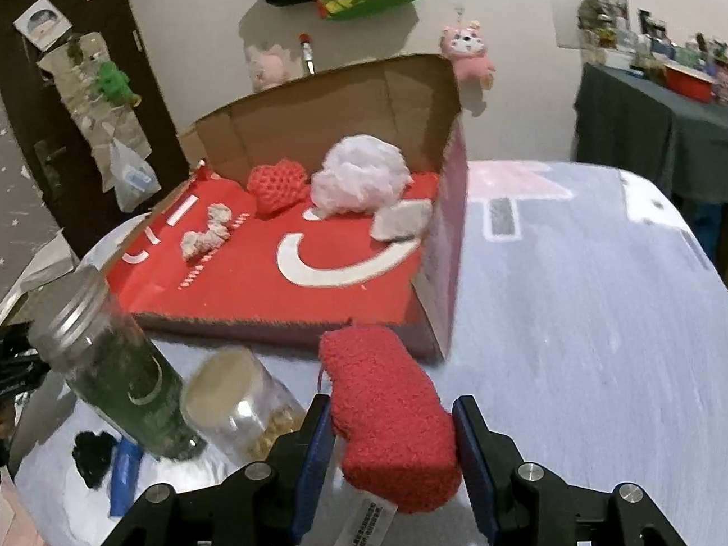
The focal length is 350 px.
Prompt: Not the pixel distance, the real one: how far is the dark red fuzzy sock at x=392, y=421 from the box at x=292, y=276?
Options: 118 mm | 67 mm | 208 mm
Response: 208 mm

Prompt: Do you know how wide the dark red fuzzy sock at x=392, y=421 is?
Options: 67 mm | 35 mm
Response: 35 mm

Prompt: Give the depth of the box at x=292, y=276 relative to the camera.
Options: 63 mm | 30 mm | 133 mm | 281 mm
Response: 281 mm

